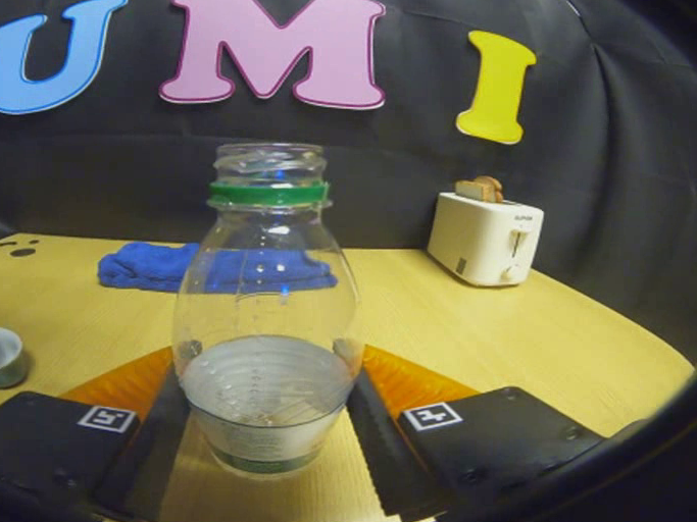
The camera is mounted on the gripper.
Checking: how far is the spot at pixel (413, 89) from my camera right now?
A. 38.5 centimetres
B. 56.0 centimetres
B. 56.0 centimetres
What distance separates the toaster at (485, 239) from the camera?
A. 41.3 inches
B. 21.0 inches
B. 21.0 inches
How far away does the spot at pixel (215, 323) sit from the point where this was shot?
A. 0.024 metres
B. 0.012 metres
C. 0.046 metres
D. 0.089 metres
D. 0.089 metres
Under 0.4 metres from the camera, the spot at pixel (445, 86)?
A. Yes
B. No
B. No
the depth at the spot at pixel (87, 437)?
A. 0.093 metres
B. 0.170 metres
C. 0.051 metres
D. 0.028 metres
C. 0.051 metres
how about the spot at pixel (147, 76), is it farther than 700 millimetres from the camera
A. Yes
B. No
B. No
